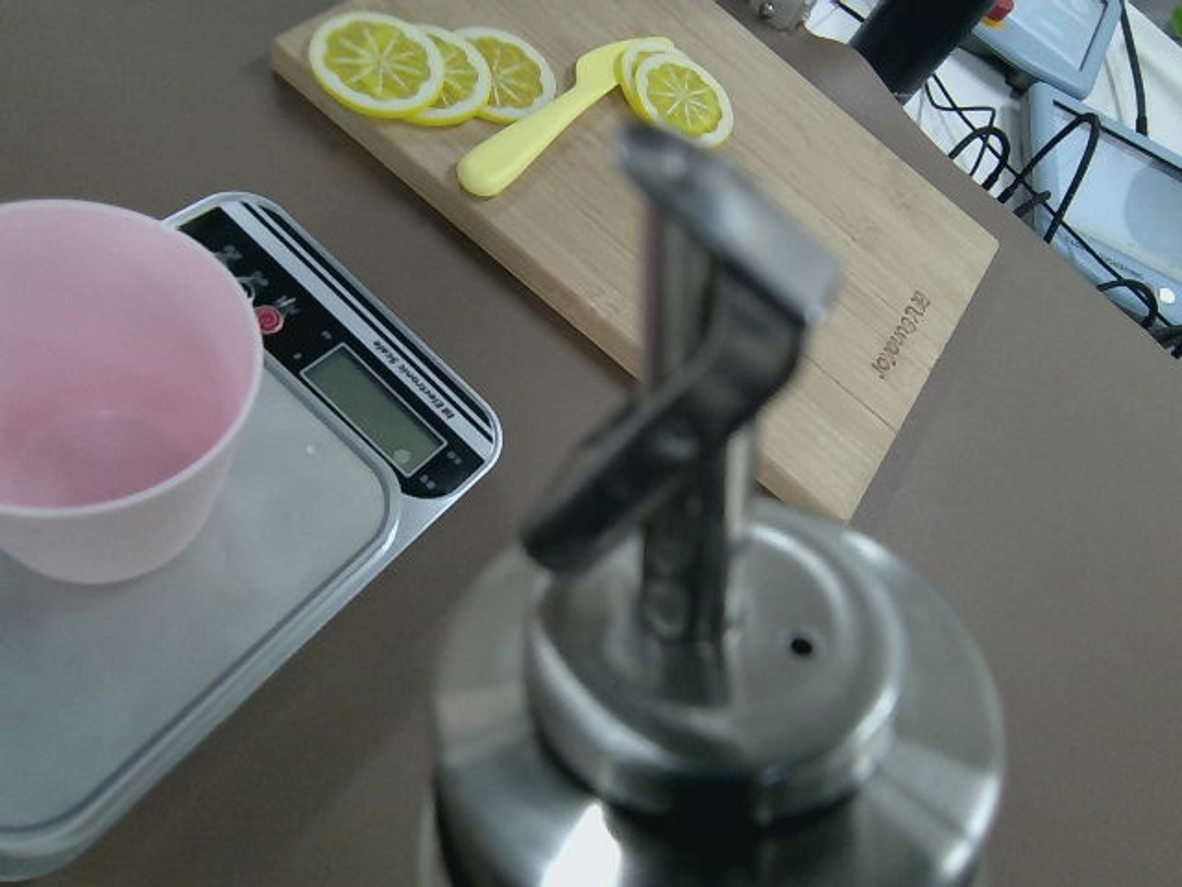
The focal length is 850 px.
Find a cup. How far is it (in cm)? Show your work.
Position in the image: (130, 331)
Endpoints: (131, 211), (131, 577)
Size in pixels = 577 - 211 = 366 px
Actual size: about 9.6 cm
Depth = focal length * actual size / size in pixels = 850 * 9.6 / 366 = 22.3 cm
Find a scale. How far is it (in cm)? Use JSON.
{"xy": [366, 438], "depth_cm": 30.3}
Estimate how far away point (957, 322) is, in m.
0.48
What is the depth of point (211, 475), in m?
0.19
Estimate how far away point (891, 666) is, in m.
0.13
